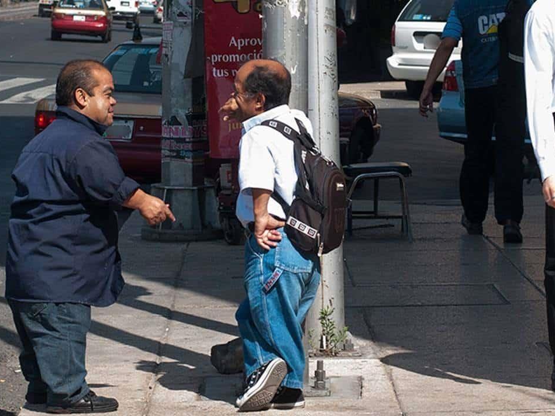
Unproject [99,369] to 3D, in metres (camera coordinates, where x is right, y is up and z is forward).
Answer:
(-0.89, -0.81, 10.74)

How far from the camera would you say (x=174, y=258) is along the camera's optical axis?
15.9 metres

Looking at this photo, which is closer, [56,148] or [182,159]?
[56,148]

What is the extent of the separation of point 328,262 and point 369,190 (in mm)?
11859

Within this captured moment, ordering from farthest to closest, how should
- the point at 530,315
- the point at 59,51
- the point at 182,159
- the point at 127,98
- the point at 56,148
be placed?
the point at 59,51 → the point at 127,98 → the point at 182,159 → the point at 530,315 → the point at 56,148

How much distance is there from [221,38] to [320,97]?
5.35 m

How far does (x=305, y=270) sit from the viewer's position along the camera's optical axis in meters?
9.08

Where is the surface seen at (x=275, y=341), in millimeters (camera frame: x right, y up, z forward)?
(-10, -568, 9078)

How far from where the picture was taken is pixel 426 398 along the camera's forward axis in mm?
9570

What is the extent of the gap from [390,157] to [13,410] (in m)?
16.8

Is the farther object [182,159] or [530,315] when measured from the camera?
[182,159]

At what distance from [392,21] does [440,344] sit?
43.6 m

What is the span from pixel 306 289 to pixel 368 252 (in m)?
6.53

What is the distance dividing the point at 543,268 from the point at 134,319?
329 centimetres

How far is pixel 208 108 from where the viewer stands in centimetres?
1610

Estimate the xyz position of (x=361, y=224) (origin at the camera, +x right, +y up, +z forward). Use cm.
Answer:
(71, -14, 1809)

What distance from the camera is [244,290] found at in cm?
1378

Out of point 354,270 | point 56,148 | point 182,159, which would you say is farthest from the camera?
point 182,159

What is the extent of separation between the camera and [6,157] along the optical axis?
85.3 feet

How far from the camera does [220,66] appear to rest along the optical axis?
15.8m

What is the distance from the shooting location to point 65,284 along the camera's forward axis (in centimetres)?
893

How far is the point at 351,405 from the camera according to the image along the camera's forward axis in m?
9.43

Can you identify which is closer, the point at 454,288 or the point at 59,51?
the point at 454,288
